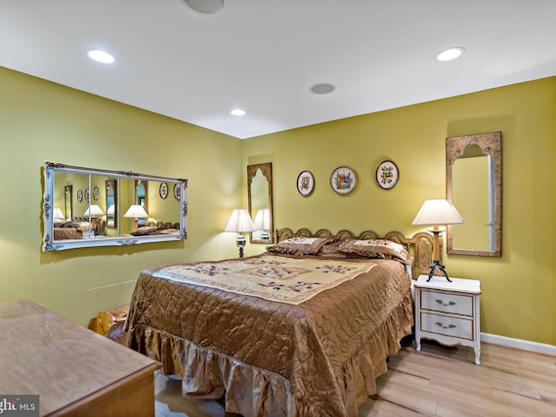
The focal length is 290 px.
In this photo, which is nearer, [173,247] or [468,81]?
[468,81]

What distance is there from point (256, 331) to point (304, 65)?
2025mm

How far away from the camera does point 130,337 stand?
239 cm

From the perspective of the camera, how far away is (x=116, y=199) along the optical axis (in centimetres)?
309

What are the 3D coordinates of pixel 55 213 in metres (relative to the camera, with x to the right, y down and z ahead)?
(-1.98, 0.04, 2.65)

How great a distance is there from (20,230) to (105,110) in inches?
53.5

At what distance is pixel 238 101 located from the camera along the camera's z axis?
312 cm

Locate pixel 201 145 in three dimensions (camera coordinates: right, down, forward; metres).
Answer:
(-1.04, -0.87, 4.04)

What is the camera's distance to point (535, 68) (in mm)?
2419

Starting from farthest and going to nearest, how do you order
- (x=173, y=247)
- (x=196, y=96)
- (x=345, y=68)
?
(x=173, y=247), (x=196, y=96), (x=345, y=68)

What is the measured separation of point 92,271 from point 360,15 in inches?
123

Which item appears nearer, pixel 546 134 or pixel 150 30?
pixel 150 30

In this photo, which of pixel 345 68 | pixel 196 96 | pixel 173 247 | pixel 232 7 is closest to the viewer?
pixel 232 7

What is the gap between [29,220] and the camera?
253cm

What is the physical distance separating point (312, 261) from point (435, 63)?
2.05m

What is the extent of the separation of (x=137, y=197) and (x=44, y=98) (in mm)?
1191

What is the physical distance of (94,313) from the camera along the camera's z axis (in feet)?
9.52

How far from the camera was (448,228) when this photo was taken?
3.00 meters

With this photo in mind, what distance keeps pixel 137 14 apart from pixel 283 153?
267 centimetres

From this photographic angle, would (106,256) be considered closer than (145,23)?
No

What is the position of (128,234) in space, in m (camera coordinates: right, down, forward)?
(-1.61, 0.29, 3.20)

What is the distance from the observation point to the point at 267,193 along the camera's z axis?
4427mm

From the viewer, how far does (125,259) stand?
10.4 feet
